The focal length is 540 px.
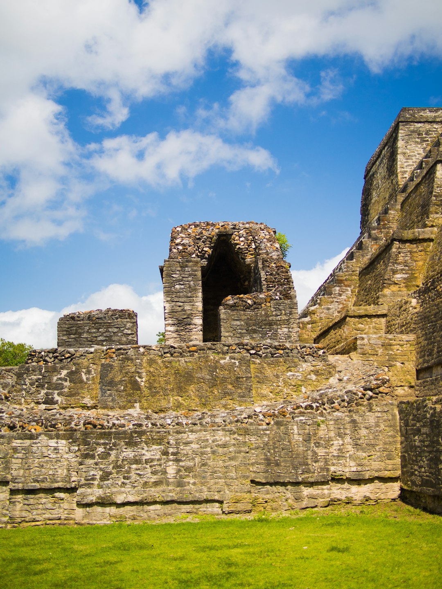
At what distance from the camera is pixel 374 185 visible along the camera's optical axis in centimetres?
2473

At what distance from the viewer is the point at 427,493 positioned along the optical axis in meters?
8.42

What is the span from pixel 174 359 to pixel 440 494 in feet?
17.0

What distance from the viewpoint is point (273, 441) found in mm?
9164

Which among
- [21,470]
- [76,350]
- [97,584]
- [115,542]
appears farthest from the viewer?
[76,350]

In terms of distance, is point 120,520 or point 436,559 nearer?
point 436,559

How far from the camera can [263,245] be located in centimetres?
1416

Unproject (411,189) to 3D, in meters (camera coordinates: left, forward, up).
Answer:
(-6.15, 17.23, 3.39)

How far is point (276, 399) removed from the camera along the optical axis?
34.6 ft

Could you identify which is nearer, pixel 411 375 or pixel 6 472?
pixel 6 472

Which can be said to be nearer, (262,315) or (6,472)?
(6,472)

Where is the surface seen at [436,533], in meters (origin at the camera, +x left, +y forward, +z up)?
(-3.01, 7.45, -3.33)

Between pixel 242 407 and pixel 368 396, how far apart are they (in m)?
2.32

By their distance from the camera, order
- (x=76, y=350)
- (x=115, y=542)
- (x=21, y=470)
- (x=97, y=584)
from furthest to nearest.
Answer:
1. (x=76, y=350)
2. (x=21, y=470)
3. (x=115, y=542)
4. (x=97, y=584)

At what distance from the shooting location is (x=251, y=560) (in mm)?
6770

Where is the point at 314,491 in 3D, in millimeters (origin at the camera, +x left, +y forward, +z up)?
(-1581, 9086, -3339)

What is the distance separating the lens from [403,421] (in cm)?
933

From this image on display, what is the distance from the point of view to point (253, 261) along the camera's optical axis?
47.0 feet

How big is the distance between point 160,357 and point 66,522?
3.32m

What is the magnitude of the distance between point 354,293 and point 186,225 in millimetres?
5633

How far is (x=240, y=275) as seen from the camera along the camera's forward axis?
1623 centimetres

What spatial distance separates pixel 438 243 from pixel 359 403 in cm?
593

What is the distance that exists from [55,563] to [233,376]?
4667mm
